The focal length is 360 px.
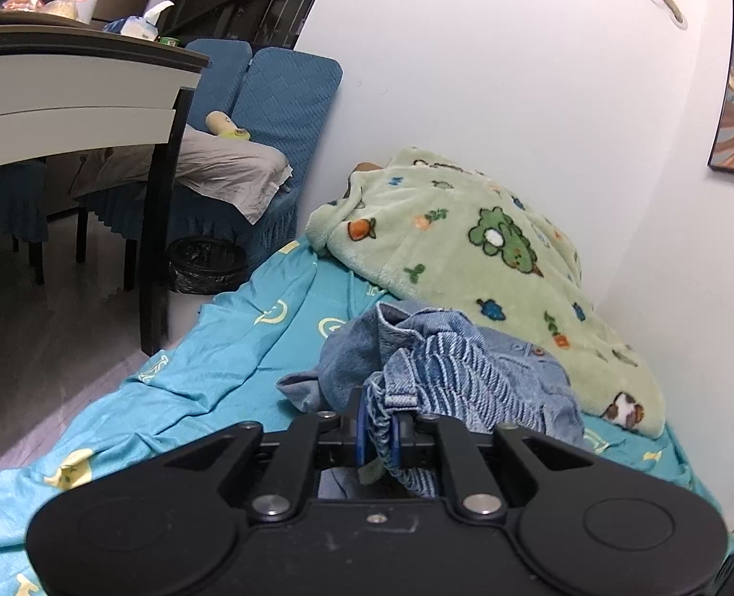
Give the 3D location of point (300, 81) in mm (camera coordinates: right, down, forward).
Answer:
(-227, -732, 1039)

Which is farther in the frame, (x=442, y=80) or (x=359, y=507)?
(x=442, y=80)

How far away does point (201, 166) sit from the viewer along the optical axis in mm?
783

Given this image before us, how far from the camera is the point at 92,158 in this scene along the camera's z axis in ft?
2.427

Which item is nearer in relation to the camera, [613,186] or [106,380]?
[106,380]

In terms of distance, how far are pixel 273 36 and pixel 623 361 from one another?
5.259 ft

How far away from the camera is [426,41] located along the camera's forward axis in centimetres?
98.3

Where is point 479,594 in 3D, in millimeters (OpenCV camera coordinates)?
(16, 42, 36)

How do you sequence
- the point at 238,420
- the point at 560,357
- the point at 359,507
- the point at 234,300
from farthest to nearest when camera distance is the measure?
the point at 560,357 > the point at 234,300 > the point at 238,420 > the point at 359,507

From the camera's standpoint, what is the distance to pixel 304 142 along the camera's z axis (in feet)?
3.633

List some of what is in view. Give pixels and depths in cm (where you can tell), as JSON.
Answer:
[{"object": "green fleece blanket", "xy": [489, 254], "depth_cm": 68.7}, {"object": "teal bedsheet", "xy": [215, 370], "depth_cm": 34.6}, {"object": "black bin", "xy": [207, 264]}, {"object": "dark-legged table", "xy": [158, 216], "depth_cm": 65.3}]

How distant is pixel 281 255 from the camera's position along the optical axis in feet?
2.348

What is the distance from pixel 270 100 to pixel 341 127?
272 millimetres

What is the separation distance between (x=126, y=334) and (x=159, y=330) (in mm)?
148

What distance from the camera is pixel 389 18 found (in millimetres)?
967

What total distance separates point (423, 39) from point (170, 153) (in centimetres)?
91.4

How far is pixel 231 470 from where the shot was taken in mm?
69

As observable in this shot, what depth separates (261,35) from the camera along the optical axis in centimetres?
112.8
